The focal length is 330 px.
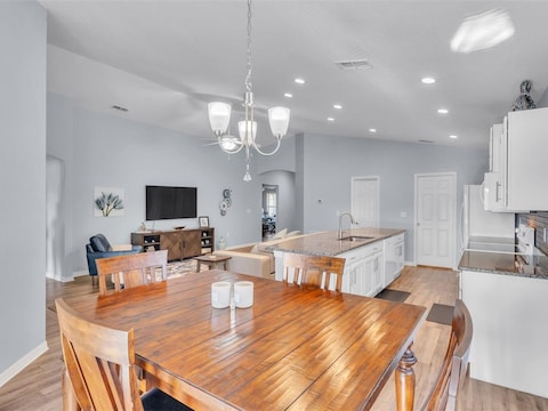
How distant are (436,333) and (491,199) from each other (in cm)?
152

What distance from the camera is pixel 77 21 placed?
3.20 metres

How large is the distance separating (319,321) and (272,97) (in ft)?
13.2

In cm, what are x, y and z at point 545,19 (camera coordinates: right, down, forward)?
(145, -99, 166)

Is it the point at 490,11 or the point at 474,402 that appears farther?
the point at 474,402

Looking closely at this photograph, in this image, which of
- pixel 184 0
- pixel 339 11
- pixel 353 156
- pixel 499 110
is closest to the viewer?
pixel 339 11

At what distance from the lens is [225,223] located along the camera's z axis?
29.5 feet

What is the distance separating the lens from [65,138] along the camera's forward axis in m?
5.70

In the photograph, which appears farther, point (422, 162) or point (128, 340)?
point (422, 162)

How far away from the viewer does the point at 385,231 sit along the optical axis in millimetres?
5545

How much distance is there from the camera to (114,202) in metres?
6.56

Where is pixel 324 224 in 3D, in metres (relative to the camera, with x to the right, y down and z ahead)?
(1.31, 0.48, 8.25)

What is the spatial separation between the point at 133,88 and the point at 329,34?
389 cm

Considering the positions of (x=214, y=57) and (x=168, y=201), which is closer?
(x=214, y=57)

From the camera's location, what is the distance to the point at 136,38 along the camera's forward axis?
3.39 m

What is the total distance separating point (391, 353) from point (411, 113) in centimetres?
389

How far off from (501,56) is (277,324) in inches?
89.3

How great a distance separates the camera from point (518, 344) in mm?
2213

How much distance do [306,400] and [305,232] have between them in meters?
7.41

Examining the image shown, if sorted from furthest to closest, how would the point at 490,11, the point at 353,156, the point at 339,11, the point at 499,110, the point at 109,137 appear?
the point at 353,156, the point at 109,137, the point at 499,110, the point at 339,11, the point at 490,11

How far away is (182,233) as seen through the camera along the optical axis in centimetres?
740

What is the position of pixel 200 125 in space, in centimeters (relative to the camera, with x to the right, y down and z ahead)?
(-162, -179, 738)

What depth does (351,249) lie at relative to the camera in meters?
3.54
